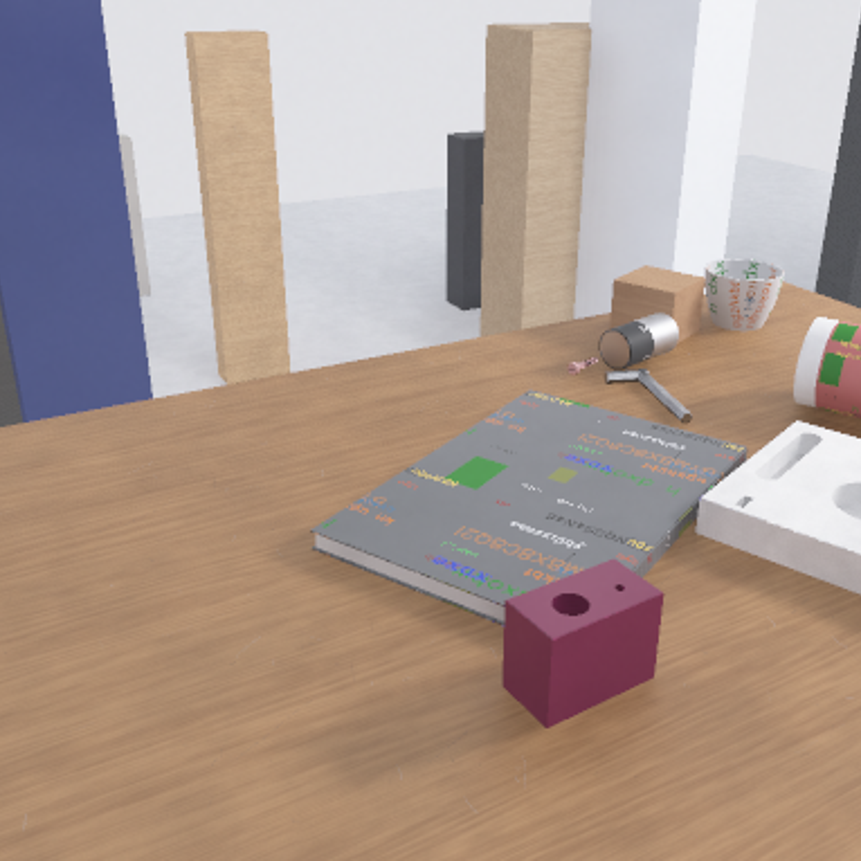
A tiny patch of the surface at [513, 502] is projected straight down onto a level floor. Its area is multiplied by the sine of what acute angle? Approx. 90 deg
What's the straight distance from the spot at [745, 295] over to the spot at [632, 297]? Approx. 3.9 inches
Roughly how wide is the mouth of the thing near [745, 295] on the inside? Approx. 2.6 inches
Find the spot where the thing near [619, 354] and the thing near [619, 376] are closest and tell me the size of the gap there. Approx. 0.4 inches
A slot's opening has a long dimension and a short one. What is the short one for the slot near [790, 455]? Approx. 0.6 inches
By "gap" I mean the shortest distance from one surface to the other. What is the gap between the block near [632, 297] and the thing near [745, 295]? Approx. 0.4 inches
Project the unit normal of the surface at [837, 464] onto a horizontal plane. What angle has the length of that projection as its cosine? Approx. 90 deg
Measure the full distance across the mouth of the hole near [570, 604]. Approx. 0.6 inches
